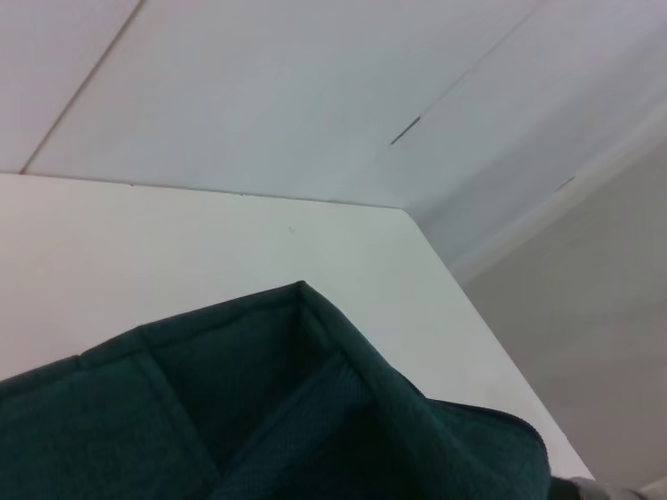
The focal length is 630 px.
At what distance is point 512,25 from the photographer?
585 millimetres

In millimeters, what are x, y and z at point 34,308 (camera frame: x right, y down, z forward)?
(-165, 32, 362)

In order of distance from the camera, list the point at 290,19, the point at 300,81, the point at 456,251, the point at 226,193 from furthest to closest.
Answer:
the point at 456,251, the point at 226,193, the point at 300,81, the point at 290,19

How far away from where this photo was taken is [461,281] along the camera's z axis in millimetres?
1521

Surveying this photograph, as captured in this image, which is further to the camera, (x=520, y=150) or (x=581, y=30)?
(x=520, y=150)

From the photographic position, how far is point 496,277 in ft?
4.970

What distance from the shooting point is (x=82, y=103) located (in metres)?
0.393

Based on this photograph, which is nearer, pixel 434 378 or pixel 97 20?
pixel 97 20

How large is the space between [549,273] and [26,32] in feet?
4.318

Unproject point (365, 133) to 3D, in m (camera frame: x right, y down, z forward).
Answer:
(0.038, -0.118, 0.626)

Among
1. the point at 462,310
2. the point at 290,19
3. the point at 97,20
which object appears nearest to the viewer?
the point at 97,20

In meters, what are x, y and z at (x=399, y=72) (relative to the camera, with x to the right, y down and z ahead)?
(0.063, -0.157, 0.554)

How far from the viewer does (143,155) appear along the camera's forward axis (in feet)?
1.547

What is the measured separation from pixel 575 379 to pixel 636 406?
0.433ft

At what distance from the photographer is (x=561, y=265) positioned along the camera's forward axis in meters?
1.442

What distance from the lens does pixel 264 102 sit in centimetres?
48.9

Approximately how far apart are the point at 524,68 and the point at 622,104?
37.7 centimetres

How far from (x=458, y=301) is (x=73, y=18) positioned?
2.057 feet

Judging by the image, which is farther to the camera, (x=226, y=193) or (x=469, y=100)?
(x=469, y=100)

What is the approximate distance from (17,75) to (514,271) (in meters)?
1.303

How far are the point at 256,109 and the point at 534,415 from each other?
53.1 centimetres

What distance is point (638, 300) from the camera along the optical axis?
1375 millimetres

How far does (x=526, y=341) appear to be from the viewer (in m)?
1.497
